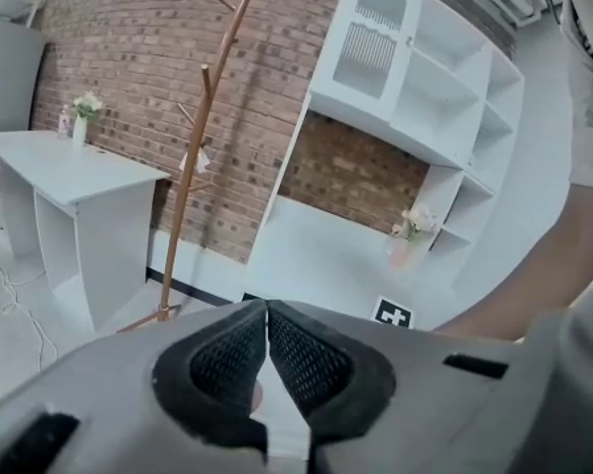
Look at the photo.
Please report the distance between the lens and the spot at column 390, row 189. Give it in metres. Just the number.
1.005

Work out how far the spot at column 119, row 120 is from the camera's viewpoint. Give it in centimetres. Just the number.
72.5

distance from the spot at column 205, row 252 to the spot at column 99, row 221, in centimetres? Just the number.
61.8

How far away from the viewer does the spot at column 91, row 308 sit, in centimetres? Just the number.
59.1

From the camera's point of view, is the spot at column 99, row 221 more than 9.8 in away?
Yes.

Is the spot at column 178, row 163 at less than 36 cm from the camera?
No.

